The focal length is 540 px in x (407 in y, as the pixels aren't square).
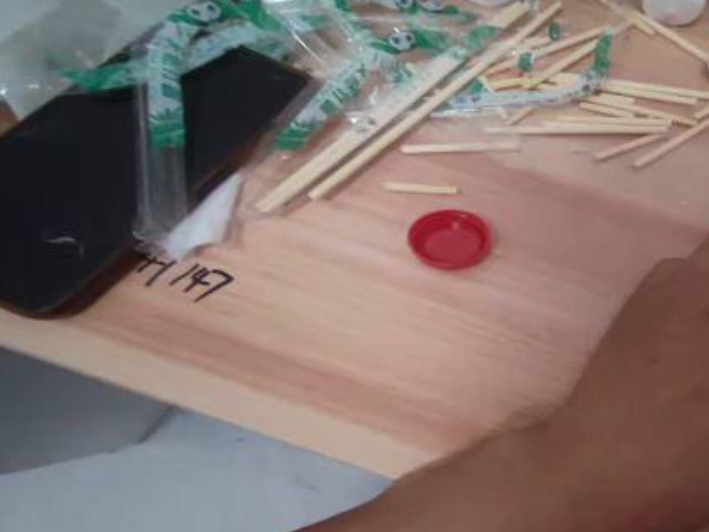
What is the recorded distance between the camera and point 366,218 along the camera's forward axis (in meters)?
0.246

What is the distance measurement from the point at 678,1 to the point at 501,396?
265 millimetres

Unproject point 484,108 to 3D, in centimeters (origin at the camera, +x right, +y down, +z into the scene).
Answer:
(5.9, -9.7, 25.1)

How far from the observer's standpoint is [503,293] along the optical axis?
21.3 cm

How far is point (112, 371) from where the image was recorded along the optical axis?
0.240 meters

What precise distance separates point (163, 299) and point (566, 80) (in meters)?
0.215

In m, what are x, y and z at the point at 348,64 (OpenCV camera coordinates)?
(0.000, -0.115, 0.256)

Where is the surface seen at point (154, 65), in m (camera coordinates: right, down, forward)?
(-0.070, -0.103, 0.260)

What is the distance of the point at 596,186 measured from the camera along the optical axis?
225mm

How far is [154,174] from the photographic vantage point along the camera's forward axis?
0.248 meters

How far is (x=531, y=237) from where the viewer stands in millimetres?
222

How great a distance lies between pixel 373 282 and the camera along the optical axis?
23.0cm

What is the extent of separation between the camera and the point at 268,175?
26.6cm

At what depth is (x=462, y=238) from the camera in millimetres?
220
